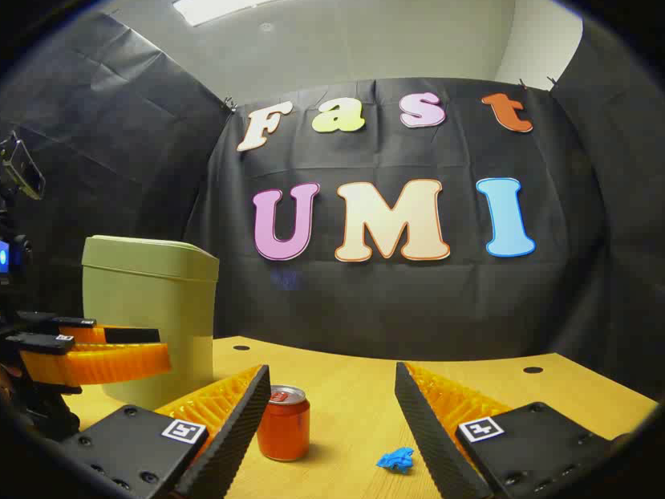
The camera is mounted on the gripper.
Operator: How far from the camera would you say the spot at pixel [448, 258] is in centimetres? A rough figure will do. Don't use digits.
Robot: sixty-nine centimetres
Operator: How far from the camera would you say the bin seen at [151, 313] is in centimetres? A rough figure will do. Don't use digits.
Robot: twenty-five centimetres
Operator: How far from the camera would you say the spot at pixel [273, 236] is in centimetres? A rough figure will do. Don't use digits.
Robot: ninety-four centimetres
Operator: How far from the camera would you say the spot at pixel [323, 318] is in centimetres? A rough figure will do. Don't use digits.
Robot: eighty-one centimetres
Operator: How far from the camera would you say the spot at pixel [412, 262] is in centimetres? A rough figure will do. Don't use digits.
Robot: seventy-three centimetres
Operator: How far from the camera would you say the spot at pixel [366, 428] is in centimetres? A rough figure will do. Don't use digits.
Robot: thirty centimetres
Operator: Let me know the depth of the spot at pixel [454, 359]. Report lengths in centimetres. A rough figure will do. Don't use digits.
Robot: sixty-three centimetres
